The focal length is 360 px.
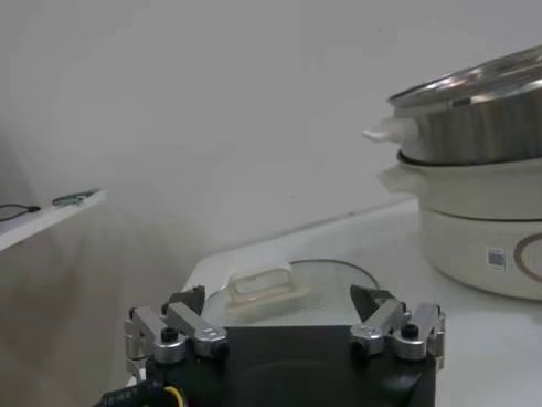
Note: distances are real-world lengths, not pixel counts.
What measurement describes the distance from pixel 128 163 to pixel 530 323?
0.72 m

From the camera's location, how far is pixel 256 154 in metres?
0.73

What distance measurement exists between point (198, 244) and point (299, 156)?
0.962 ft

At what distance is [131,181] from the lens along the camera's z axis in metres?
0.77

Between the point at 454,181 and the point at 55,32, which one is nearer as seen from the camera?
the point at 454,181

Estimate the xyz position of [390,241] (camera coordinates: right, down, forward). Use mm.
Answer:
(190, 61, 584)

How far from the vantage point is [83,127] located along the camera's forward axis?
75.1 cm

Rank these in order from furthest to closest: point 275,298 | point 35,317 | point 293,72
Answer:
point 35,317
point 293,72
point 275,298

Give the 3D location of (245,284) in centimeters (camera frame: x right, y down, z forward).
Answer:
(-3.7, 11.6, 51.8)

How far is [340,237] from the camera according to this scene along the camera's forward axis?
2.166 feet

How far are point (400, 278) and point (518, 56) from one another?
338 mm

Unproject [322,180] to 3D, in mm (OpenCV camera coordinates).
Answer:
(104, -46, 737)

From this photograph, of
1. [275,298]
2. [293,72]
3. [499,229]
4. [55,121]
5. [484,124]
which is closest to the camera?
[484,124]

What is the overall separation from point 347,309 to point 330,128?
1.259 feet

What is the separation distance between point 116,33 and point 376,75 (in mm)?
507

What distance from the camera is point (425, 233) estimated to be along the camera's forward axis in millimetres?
450

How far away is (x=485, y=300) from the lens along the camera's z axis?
37.9 centimetres

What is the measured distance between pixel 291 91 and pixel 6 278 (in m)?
0.81

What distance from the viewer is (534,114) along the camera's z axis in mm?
289

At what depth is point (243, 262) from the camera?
0.68 m

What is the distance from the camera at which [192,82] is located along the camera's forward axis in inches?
27.90

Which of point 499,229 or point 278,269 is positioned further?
point 278,269
